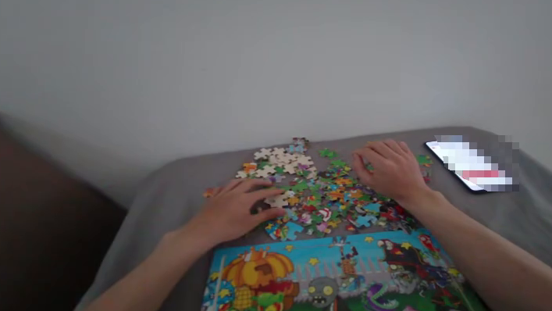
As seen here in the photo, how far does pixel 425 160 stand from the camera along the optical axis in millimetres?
427

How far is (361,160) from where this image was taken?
1.178 feet

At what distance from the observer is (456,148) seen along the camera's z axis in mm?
429

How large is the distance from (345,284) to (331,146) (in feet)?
1.02

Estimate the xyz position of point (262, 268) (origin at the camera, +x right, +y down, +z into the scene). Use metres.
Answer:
(-0.015, 0.186, 0.322)

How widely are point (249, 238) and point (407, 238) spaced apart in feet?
0.70

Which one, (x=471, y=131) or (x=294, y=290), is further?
(x=471, y=131)

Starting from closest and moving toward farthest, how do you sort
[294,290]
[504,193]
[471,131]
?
[294,290], [504,193], [471,131]

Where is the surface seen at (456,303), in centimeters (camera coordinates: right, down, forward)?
(19.0, 20.8, 24.8)

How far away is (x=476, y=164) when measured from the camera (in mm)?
423

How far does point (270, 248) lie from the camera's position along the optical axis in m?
0.34

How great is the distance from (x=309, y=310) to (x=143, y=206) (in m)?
0.32

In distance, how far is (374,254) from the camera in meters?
0.31

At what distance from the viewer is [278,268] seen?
1.039 ft

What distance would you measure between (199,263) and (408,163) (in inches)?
12.85

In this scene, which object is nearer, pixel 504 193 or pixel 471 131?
pixel 504 193

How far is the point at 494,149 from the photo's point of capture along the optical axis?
0.41 metres

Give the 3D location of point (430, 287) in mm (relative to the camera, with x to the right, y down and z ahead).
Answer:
(173, 196, 267)

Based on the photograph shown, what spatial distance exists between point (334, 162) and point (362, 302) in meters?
0.28

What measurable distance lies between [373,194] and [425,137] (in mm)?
222

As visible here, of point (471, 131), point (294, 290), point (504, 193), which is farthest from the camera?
point (471, 131)

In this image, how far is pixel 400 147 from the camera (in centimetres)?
34.5
